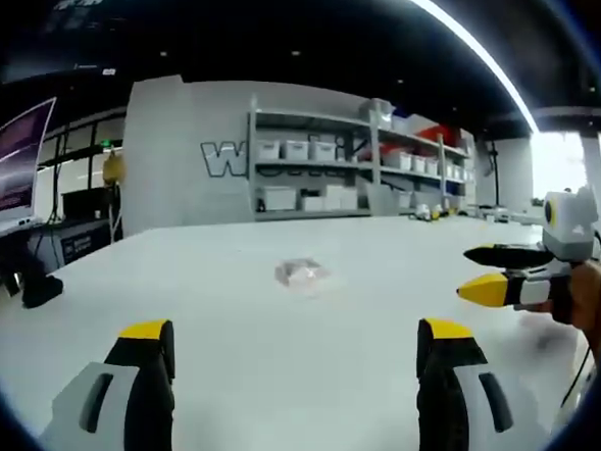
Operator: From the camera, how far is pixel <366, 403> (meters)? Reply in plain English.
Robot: Close to 0.10 meters.
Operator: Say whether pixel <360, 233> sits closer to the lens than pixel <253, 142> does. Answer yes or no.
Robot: yes
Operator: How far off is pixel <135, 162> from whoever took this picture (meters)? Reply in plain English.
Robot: Around 2.01 meters.
